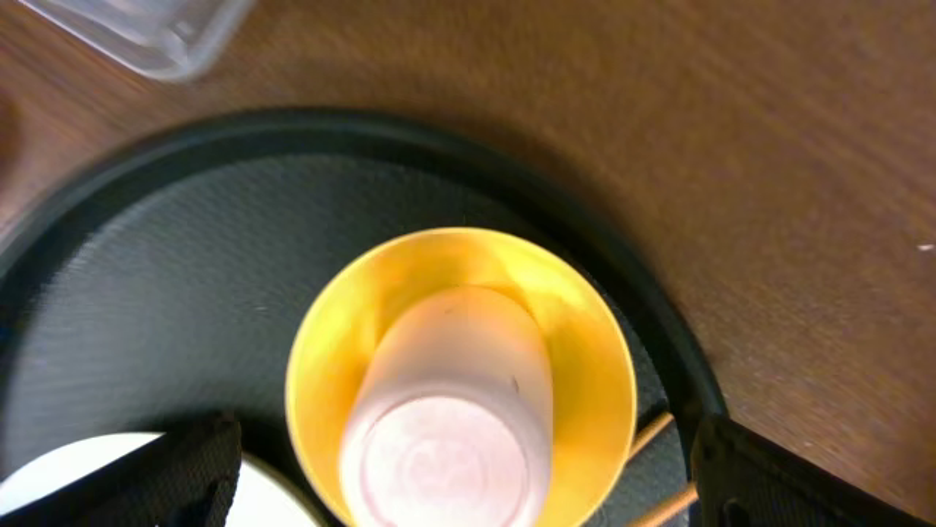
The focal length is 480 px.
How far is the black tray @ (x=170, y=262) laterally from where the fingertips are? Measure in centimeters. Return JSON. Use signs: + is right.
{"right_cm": -13.6}
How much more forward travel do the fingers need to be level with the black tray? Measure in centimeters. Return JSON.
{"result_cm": 12.5}
